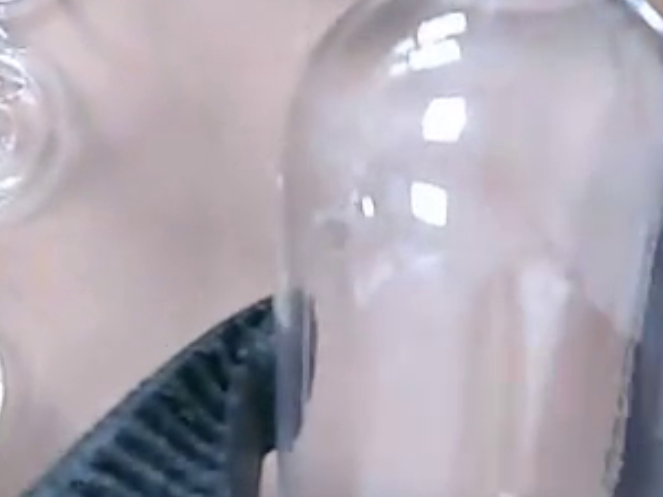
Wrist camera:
I need to know which is nearer the camera, the spot at [195, 321] or the spot at [188, 367].
The spot at [188, 367].
How far is the spot at [16, 321] from me, looking through this camera? In meters, please.
0.209 metres.
Estimate the distance between the camera and the spot at [74, 122]. In meters, please.
0.206 metres.
What's the distance from my viewpoint to the spot at [129, 206]? In meters, please.
0.206 metres.
Tell me the distance between the camera and the spot at [149, 416]. In meters, please.
0.110 metres.
Taking depth into account, what's the distance between the spot at [27, 244] and the spot at [74, 122]? In meters, please.
0.026 metres.
how far away is the spot at [27, 244] from the camera in this shot
In meters, please.
0.208 metres.
